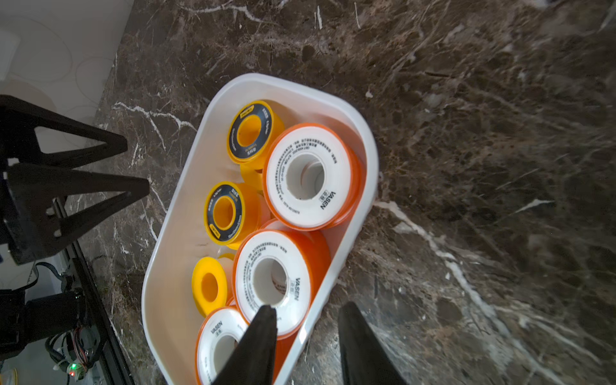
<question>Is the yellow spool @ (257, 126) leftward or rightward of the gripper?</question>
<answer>left</answer>
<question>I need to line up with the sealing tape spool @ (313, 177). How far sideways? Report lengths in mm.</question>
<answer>3 right</answer>
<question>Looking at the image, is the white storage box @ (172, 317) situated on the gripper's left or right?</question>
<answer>left</answer>
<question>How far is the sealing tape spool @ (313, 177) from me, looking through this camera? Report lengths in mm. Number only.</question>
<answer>160</answer>
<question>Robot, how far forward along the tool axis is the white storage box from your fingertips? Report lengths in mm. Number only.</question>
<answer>77</answer>
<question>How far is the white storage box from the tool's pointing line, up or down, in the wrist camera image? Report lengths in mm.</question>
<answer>115 down</answer>
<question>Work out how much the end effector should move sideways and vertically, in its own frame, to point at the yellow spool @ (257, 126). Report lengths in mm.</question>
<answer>45 left and 50 up</answer>
